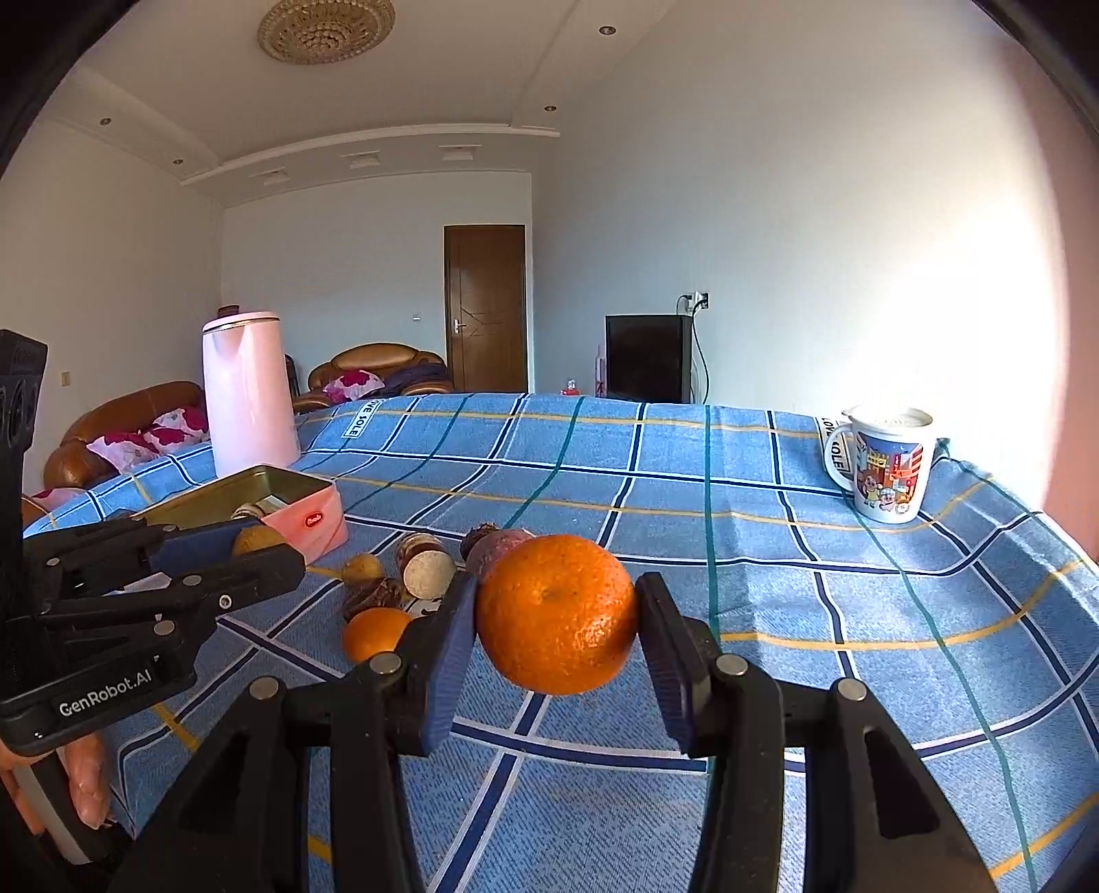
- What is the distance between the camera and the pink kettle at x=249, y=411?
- 0.436m.
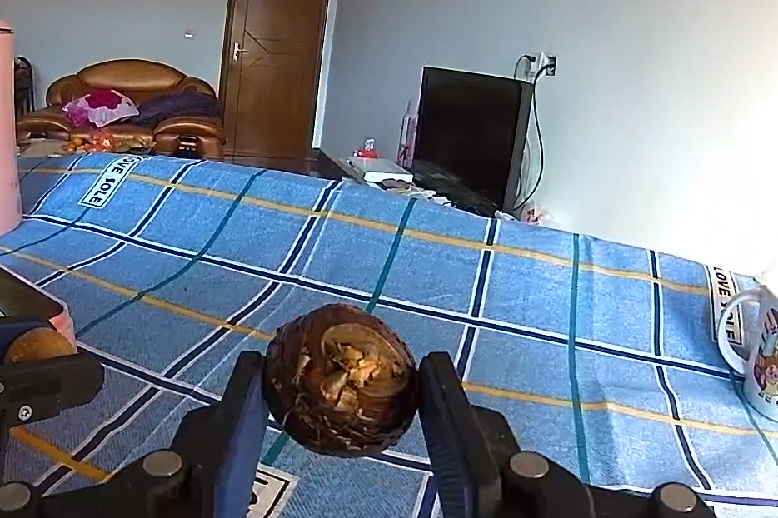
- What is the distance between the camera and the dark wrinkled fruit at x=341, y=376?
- 0.104m.
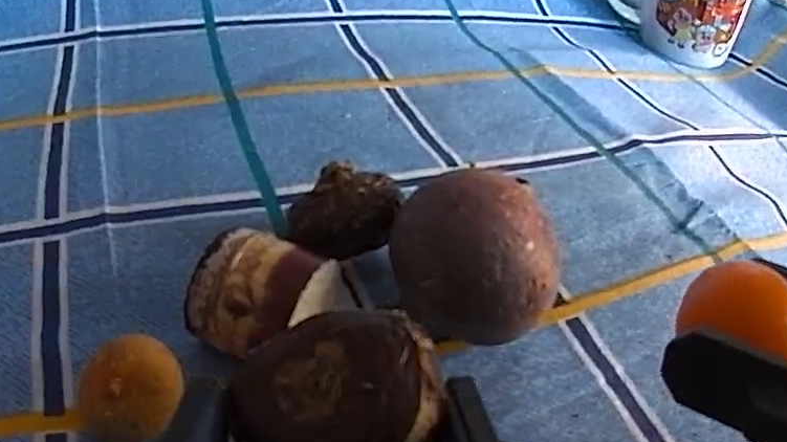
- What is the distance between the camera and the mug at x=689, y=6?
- 0.372m.
